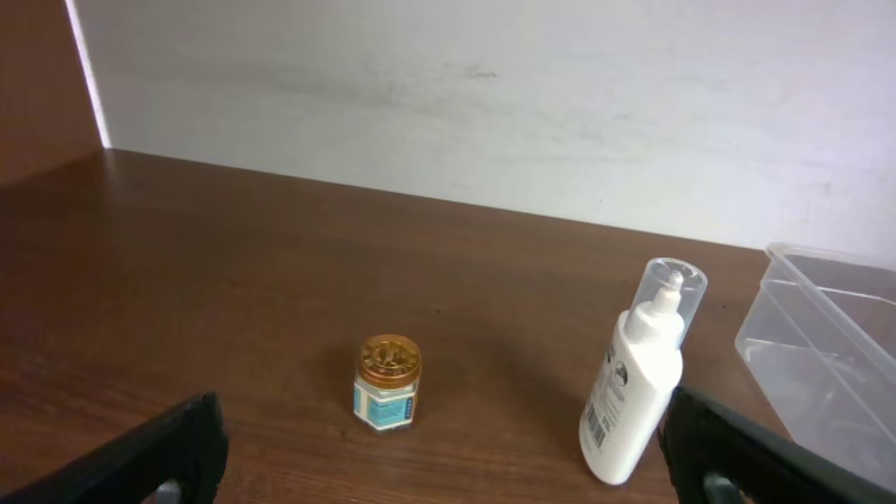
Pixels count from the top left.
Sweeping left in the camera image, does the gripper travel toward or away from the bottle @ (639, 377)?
away from
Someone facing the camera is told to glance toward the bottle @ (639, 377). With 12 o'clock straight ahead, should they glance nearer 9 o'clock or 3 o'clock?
9 o'clock
